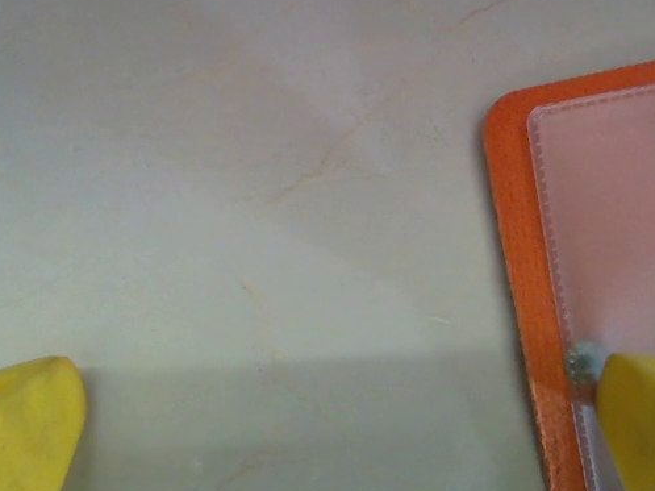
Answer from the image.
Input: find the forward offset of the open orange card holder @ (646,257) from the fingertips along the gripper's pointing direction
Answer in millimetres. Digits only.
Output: 13
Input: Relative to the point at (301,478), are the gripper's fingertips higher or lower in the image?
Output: higher
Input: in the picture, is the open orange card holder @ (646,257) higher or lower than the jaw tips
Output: higher
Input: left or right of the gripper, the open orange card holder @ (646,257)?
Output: right
